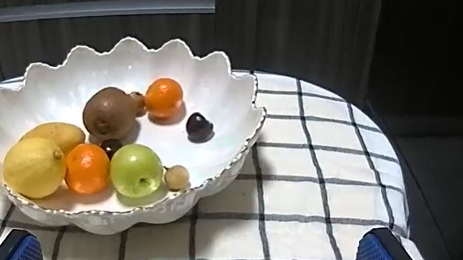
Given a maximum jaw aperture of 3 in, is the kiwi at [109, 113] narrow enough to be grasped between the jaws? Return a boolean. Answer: True
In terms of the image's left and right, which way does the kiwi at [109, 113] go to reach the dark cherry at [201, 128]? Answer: Right.
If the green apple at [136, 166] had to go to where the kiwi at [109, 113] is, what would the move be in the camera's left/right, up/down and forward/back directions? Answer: Left by 1.5 in; up by 1.8 in; forward by 2.5 in.
